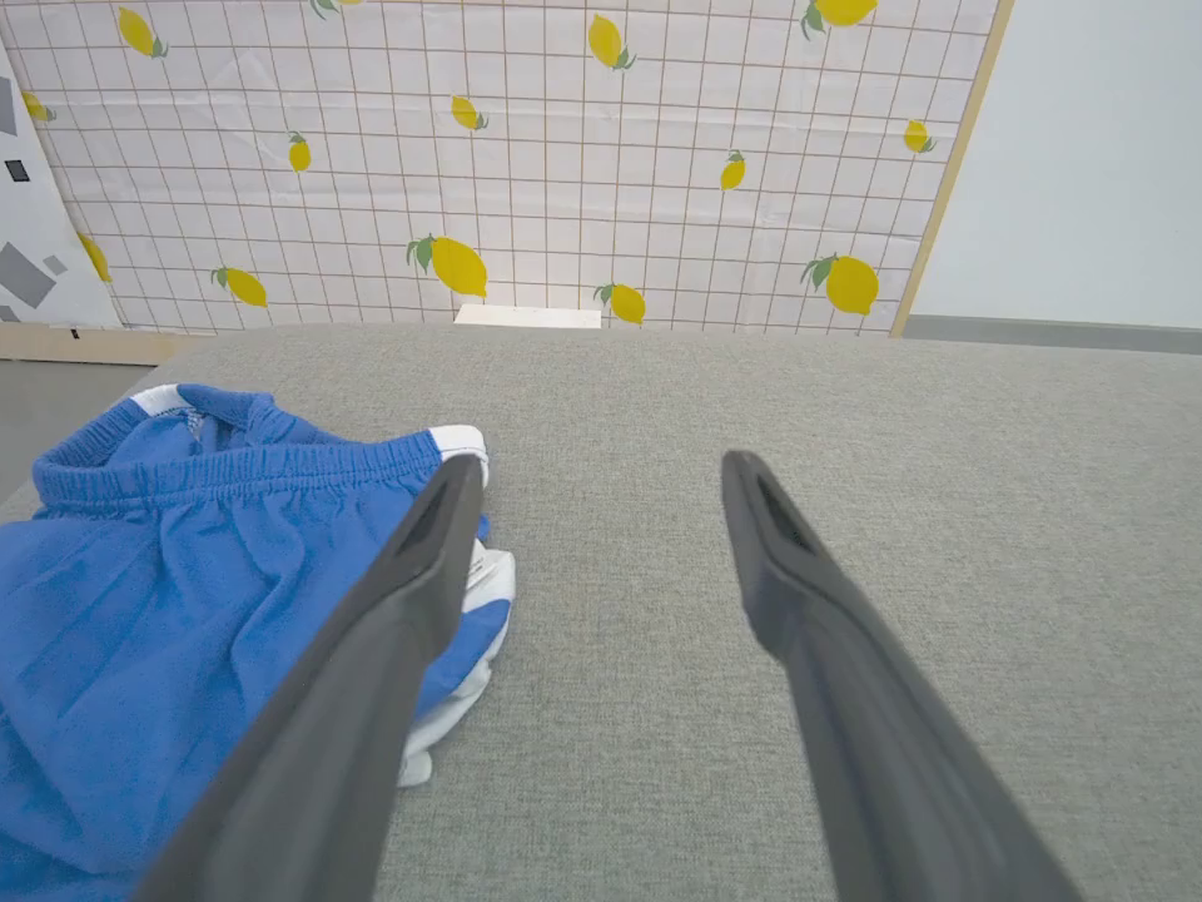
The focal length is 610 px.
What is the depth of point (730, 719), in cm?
19.5
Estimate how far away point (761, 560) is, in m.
0.084
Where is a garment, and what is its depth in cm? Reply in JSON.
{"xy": [147, 599], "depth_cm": 17.8}
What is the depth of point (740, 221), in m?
0.850
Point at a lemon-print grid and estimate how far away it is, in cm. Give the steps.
Pixel: (575, 189)
Endpoints: (54, 166), (944, 166)
Apparent span = 944 - 54 = 890 px
Real span ~ 122.5 cm
Distance from the camera = focal length * real span / apparent span = 610 * 122.5 / 890 = 84.0 cm
